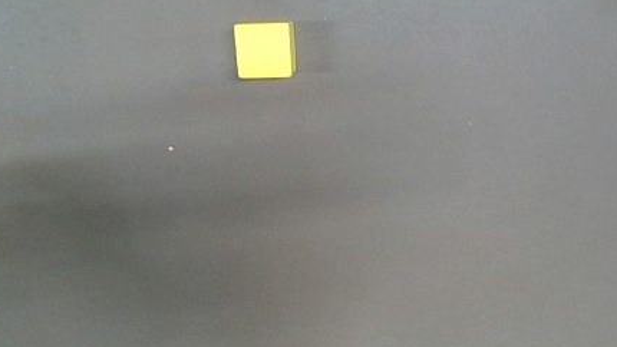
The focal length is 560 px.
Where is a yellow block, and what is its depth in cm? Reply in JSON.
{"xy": [266, 48], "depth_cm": 49.8}
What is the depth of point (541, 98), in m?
0.57
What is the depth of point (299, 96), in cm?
56.5
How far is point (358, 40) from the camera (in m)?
0.55
